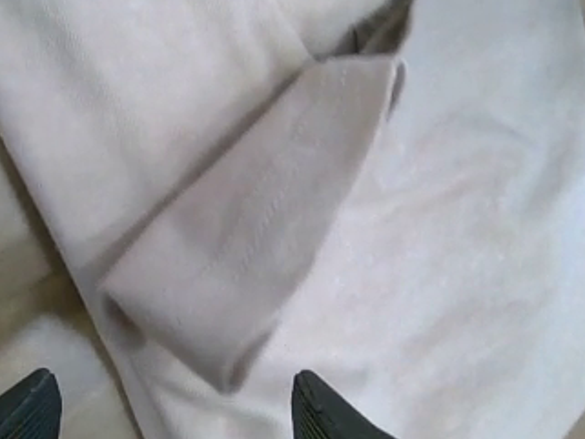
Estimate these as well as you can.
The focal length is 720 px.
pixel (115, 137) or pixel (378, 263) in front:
pixel (115, 137)
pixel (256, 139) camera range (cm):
18.8
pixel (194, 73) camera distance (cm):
19.7
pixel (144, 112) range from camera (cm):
18.8
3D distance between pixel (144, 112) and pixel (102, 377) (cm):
7.2
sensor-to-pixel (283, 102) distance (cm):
19.5
